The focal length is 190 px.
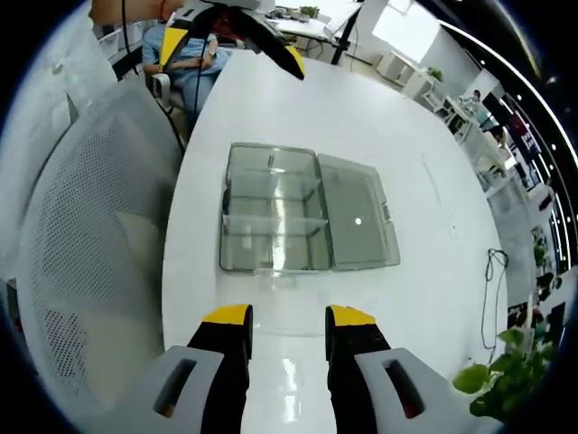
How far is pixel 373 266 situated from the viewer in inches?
8.57

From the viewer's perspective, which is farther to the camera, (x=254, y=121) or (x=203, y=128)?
(x=254, y=121)

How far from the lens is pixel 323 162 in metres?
0.264

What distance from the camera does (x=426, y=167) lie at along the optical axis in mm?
418

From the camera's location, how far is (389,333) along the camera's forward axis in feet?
0.717

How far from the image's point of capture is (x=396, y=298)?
24.3 cm

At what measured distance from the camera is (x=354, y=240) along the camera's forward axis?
0.236 meters

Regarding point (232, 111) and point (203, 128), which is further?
point (232, 111)

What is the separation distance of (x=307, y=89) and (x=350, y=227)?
39.4cm

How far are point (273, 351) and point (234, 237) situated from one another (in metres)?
0.144

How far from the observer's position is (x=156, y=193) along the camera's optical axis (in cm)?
21.3

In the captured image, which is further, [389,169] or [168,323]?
[389,169]

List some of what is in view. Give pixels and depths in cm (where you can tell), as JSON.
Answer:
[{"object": "mesh chair", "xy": [90, 235]}, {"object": "box", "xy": [237, 204], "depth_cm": 24.3}]

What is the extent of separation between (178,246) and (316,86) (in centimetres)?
51.8

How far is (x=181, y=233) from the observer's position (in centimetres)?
21.0

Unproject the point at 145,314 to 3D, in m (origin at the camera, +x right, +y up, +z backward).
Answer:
(-0.166, -0.107, -0.155)

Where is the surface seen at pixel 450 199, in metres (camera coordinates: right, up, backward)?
(0.455, 0.062, -0.400)

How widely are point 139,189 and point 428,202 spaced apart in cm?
53.4
